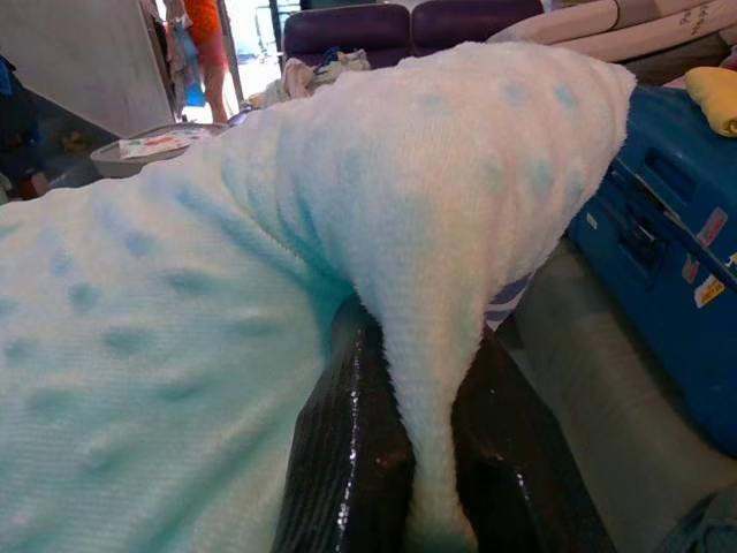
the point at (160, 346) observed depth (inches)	4
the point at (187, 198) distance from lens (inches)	5
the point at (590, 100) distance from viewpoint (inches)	5
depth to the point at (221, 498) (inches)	3
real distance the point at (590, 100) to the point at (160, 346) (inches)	5
